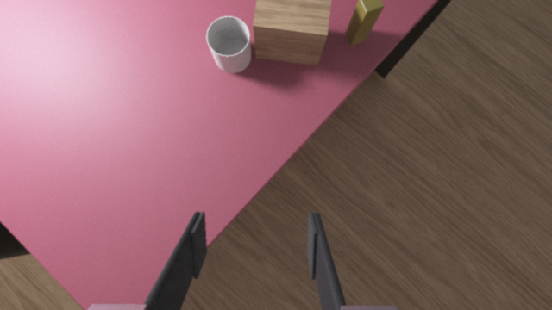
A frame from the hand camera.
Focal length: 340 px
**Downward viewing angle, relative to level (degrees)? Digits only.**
81

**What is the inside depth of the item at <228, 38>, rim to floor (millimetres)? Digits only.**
59

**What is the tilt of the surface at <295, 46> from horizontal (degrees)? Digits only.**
90

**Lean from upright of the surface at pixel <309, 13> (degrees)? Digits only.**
90

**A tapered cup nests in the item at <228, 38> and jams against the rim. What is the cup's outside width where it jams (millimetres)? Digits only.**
60

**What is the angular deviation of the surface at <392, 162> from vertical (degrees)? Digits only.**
90

